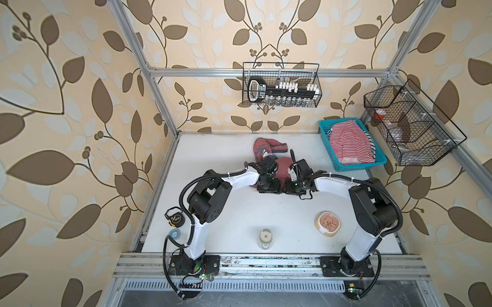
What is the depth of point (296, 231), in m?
0.850
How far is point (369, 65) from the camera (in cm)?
92.2
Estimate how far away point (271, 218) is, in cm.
88.5
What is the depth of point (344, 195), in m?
0.577
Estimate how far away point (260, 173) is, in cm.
69.5
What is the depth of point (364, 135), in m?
1.082
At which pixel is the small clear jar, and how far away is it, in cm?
(265, 240), 72.5 cm
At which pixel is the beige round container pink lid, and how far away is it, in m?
(328, 223), 0.840 m
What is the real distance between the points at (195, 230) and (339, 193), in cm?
46.2
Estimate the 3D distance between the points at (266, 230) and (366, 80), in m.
0.901
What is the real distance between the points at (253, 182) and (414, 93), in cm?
78.3
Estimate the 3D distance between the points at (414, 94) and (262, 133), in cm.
78.8
